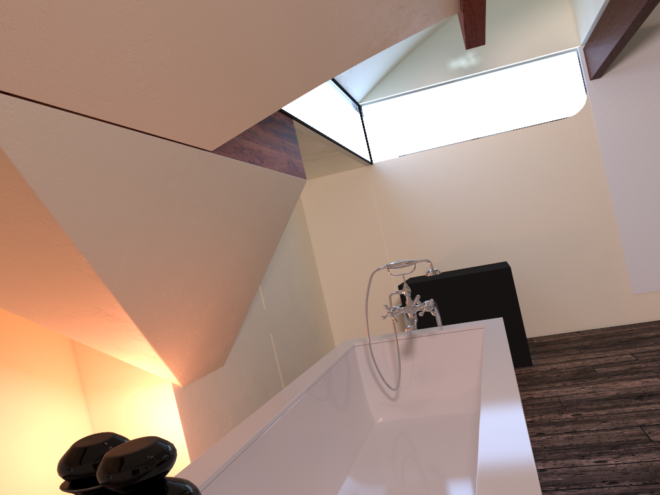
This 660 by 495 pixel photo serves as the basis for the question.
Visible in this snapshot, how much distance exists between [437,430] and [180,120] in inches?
62.9

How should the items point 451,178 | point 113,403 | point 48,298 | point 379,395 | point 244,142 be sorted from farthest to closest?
1. point 451,178
2. point 113,403
3. point 379,395
4. point 244,142
5. point 48,298

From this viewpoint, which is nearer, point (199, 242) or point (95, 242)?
point (95, 242)

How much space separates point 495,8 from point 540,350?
315 cm

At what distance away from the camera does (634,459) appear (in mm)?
2452

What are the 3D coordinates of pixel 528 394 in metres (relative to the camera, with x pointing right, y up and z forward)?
(1.27, -0.79, 3.65)

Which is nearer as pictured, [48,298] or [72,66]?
[72,66]

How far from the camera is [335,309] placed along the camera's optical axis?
5.84 metres

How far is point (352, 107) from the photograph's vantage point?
18.2ft

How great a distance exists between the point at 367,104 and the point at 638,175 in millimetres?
2552

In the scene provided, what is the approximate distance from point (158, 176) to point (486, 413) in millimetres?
1256

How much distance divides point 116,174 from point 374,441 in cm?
150

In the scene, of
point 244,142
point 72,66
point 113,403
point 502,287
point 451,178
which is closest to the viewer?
point 72,66

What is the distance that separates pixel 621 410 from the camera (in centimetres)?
305

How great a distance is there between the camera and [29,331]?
2843mm

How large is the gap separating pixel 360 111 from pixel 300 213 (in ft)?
3.84

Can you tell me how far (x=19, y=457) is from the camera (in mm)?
2656

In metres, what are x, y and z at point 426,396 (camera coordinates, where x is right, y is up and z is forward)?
(0.45, -0.59, 2.66)

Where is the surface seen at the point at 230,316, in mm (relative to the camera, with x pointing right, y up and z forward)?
(-558, -256, 3198)

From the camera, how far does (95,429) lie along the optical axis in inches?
123

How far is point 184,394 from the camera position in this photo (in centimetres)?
306

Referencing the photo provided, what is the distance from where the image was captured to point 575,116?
5.14 m

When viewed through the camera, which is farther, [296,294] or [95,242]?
[296,294]
